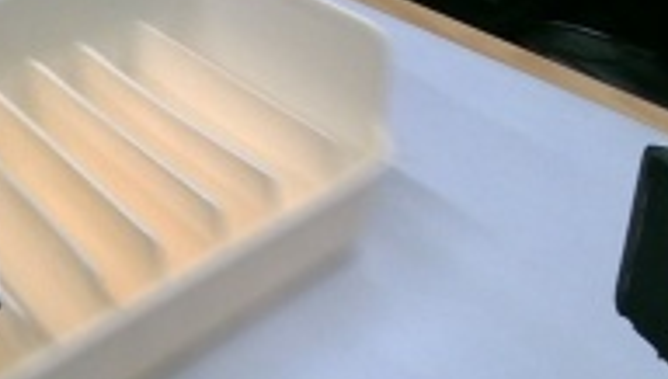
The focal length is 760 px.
further back: the surface at (547, 144) or the surface at (224, 366):
The surface at (547, 144).
camera range to the surface at (652, 74):
188 cm.
viewer distance to the surface at (655, 328):
10 cm.
the surface at (634, 300) camera range:
10 cm.
the surface at (269, 231) range from camera:
25 cm.
the surface at (634, 370) depth estimate:
30 cm.
